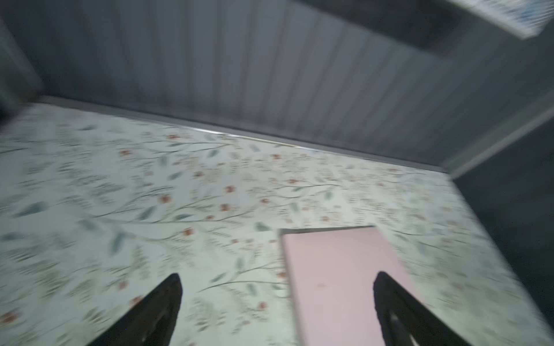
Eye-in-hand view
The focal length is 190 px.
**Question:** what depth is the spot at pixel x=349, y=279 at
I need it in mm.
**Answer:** 364 mm

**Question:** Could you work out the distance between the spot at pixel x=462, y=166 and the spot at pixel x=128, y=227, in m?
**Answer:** 0.959 m

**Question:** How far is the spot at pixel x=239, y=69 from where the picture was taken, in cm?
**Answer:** 41.1 cm

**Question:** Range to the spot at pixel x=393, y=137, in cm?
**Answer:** 58.5 cm

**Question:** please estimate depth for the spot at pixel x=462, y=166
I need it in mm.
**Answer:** 676 mm

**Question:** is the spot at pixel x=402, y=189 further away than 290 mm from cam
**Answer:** yes

